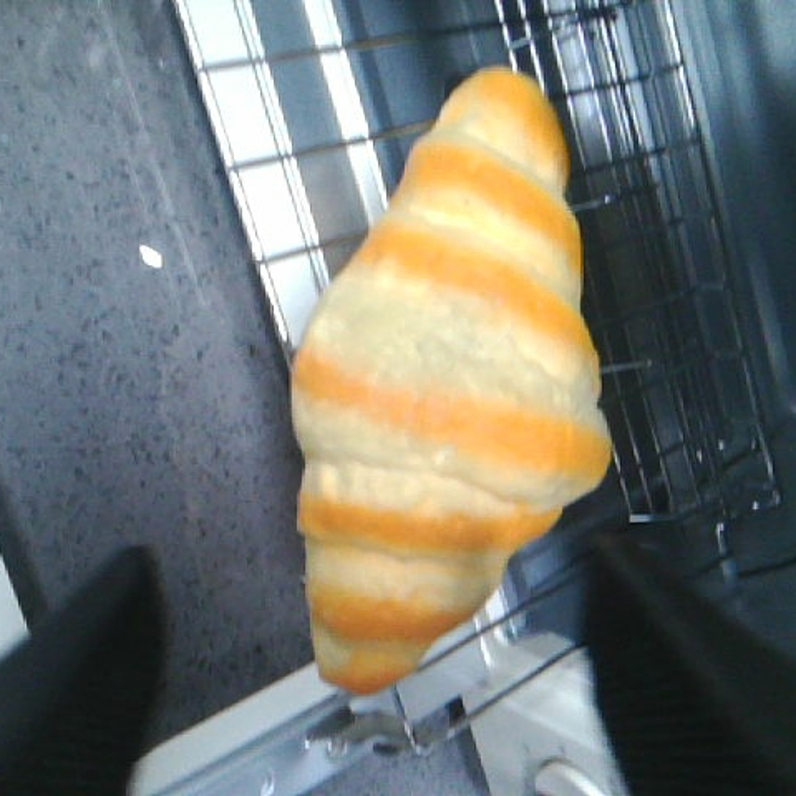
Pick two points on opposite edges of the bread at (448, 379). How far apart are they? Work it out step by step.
Real size ≈ 7.5 cm
Edge pixels: (293, 396), (600, 363)
Apparent size = √((600 − 293)² + (396 − 363)²) = 309 px
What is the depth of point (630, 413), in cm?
33.5
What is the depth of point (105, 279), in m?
0.249
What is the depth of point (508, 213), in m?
0.190
